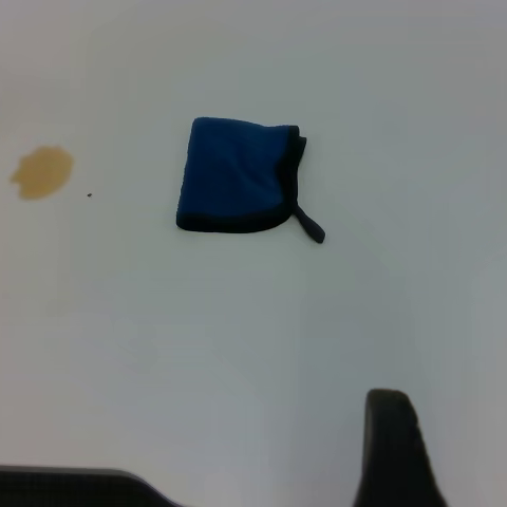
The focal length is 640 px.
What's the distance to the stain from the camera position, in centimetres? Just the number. 60.2
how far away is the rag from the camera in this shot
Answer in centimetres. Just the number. 58.6
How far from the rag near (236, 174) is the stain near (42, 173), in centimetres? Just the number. 18.1
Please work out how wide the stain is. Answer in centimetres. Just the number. 5.6
